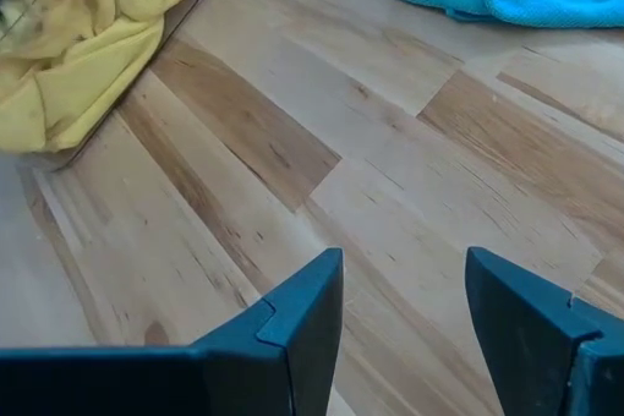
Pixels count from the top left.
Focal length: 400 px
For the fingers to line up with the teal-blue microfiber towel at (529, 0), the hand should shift 3 inches right.
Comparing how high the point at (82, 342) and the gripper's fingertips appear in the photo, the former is lower.
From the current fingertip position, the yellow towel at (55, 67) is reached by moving 9 inches left, 2 inches up and 7 inches forward.
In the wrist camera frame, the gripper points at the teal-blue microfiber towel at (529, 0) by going up.
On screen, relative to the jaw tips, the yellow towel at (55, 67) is higher.
